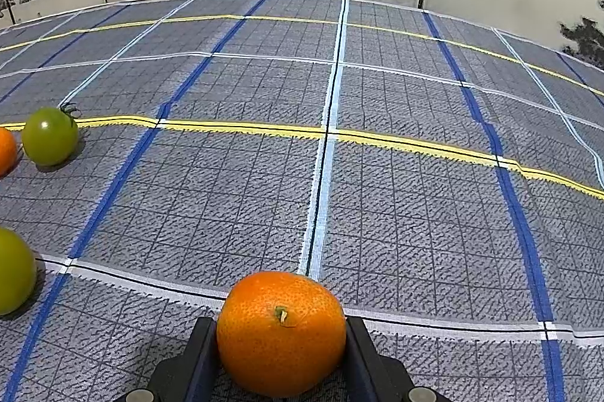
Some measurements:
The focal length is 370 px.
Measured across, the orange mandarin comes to 1.5 inches.
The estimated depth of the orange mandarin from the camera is 3.8 inches.
